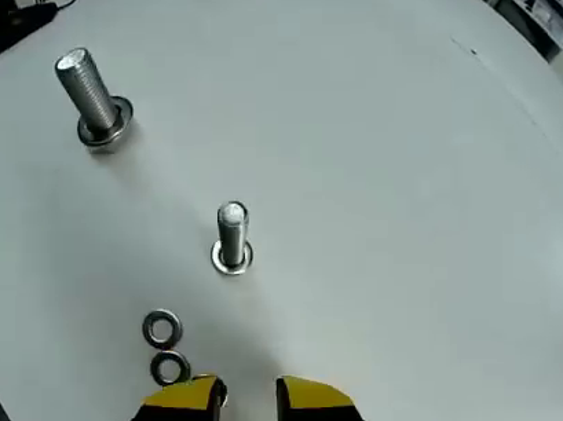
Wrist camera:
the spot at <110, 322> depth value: 115 millimetres.
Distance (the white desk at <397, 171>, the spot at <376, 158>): 15 millimetres.
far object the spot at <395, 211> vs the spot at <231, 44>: The spot at <231, 44>.
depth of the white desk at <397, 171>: 175 millimetres.
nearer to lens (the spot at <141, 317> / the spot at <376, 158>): The spot at <141, 317>.
